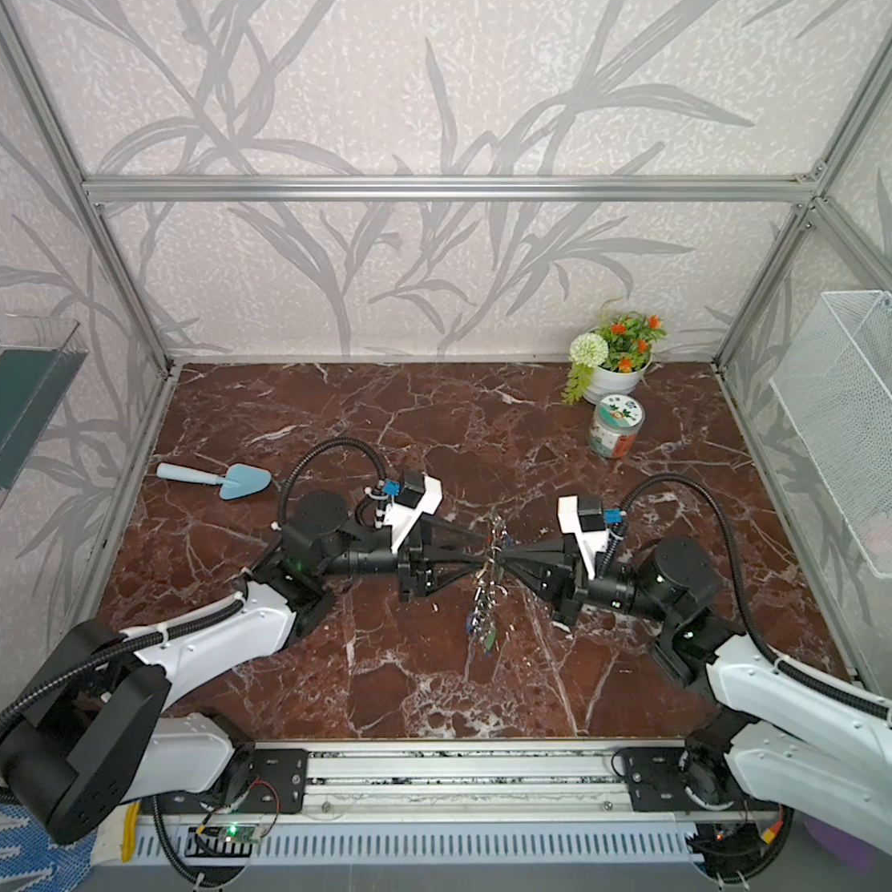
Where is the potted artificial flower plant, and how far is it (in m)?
(612, 358), 1.063 m
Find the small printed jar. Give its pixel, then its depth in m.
(616, 419), 1.035 m
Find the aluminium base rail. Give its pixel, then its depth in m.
(604, 806), 0.732 m
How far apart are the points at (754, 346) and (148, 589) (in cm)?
120.9
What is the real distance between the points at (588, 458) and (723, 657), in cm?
52.2
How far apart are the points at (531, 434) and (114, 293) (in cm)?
83.0
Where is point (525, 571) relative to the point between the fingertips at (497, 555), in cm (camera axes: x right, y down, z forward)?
3.3, 1.9, -0.1
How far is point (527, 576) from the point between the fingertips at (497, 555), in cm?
4.3
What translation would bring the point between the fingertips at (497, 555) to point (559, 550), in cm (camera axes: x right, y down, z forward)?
6.9, -1.1, -2.2
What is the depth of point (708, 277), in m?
1.141
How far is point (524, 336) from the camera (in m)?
1.247
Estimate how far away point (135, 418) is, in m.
1.194
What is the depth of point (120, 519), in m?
1.029
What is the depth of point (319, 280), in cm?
113.8
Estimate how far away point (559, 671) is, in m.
0.841
